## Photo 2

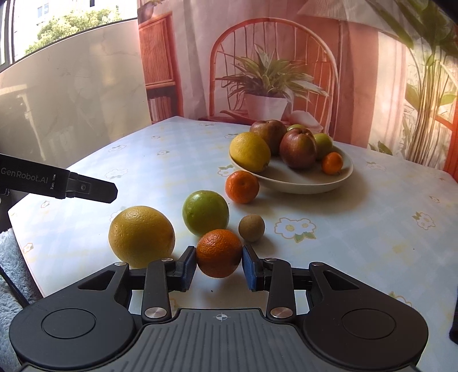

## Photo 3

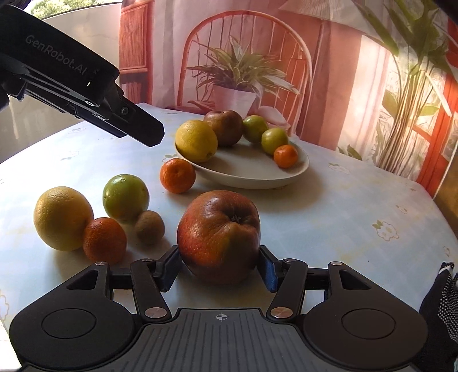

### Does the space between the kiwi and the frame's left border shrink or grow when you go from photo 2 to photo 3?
shrink

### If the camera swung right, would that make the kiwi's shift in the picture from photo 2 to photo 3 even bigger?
yes

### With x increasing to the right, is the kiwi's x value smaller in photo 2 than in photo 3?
no

